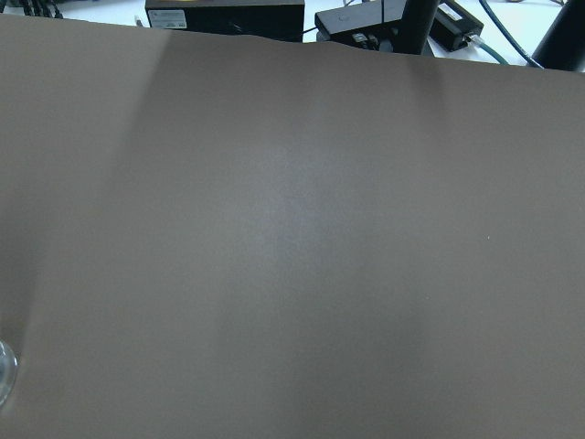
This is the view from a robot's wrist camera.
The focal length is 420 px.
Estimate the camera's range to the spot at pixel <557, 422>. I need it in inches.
12.4 in
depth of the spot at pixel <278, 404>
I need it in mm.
315 mm
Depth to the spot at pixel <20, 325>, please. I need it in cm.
33.7 cm
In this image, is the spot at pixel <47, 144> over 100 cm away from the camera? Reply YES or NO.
NO
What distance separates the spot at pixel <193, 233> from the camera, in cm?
38.4 cm
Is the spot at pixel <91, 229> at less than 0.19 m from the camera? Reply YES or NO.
NO
